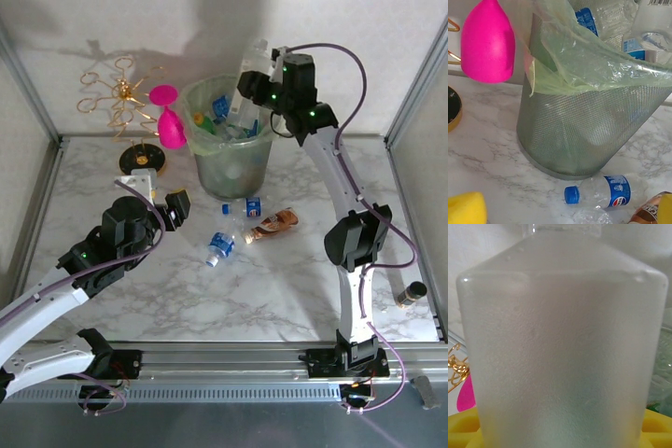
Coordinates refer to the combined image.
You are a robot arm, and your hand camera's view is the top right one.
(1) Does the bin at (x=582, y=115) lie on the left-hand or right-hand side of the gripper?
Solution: right
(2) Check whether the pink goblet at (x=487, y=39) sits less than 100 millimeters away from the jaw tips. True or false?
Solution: false
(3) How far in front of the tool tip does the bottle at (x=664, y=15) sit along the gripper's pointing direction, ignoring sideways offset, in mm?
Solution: roughly 251 millimeters
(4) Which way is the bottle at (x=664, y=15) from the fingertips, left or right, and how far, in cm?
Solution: 11.0 centimeters to the right
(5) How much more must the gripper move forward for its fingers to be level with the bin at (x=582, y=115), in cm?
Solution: roughly 22.9 centimeters
